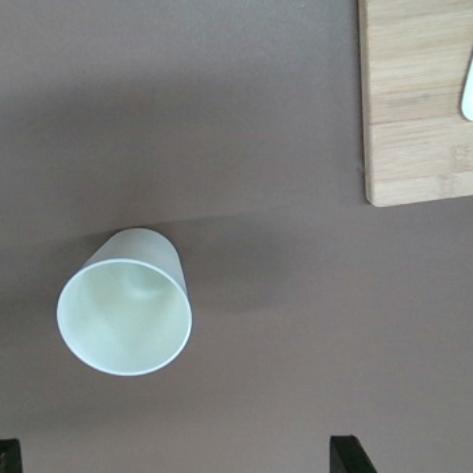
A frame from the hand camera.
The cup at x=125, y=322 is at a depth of 34.6 cm.
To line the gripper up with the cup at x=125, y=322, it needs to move 4.3 cm to the left.
